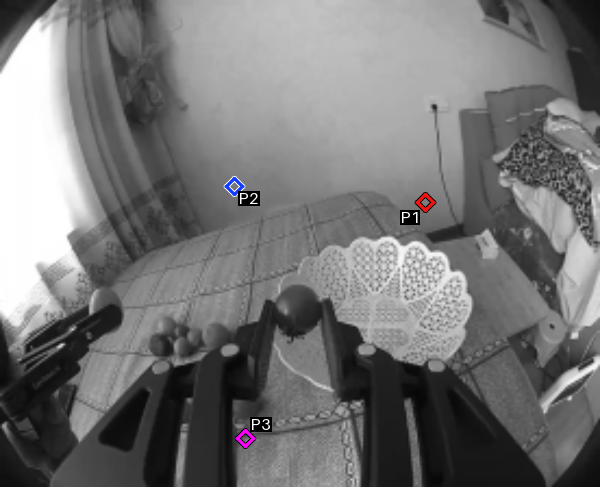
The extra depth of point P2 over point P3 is 1051 millimeters.
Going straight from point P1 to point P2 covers 1174 millimeters.
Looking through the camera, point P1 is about 1297 millimeters away.
